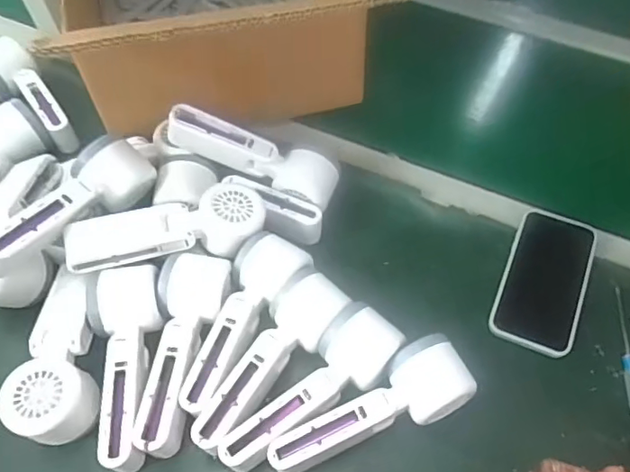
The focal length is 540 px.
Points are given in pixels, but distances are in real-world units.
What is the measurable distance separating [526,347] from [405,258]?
0.140 metres

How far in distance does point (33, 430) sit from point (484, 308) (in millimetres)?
378

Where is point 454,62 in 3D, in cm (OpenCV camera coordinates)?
(33.3, -41.2, 127.8)

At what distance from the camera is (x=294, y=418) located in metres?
0.403

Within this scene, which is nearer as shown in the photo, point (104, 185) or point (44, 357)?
point (44, 357)

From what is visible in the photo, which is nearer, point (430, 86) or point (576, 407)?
point (576, 407)

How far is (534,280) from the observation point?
1.616 ft

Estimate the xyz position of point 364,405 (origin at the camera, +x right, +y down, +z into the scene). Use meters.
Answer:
(0.038, 0.130, 0.403)

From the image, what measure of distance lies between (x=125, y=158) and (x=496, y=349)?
381 mm

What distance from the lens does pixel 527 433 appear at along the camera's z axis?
43.2 cm

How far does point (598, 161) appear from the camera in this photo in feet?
3.955

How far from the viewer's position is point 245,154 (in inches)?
20.99

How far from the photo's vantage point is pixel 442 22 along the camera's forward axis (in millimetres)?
1243

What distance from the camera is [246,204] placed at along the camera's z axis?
1.609 ft

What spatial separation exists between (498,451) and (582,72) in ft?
3.519

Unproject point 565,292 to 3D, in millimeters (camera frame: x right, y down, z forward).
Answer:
(233, 52, 484)

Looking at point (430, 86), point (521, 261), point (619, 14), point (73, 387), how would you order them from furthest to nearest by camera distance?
point (430, 86) → point (619, 14) → point (521, 261) → point (73, 387)

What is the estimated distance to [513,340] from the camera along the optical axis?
1.542 ft

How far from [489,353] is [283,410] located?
191 millimetres

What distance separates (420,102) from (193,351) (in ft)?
3.555

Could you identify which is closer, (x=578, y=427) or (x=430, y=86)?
(x=578, y=427)

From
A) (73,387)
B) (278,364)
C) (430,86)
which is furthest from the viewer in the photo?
(430,86)

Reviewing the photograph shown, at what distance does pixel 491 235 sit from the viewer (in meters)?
0.533
